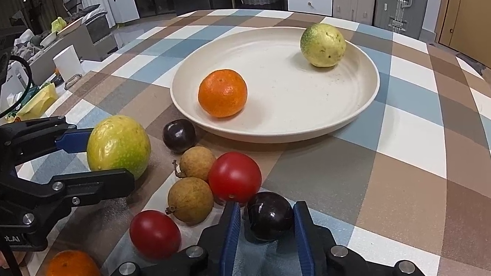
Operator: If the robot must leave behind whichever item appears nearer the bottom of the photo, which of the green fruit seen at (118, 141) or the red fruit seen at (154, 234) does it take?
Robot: The green fruit.
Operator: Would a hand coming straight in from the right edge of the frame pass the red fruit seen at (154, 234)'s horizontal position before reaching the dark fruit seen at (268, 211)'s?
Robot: No.
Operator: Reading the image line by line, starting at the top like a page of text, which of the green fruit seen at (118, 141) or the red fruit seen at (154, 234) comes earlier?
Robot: The green fruit.
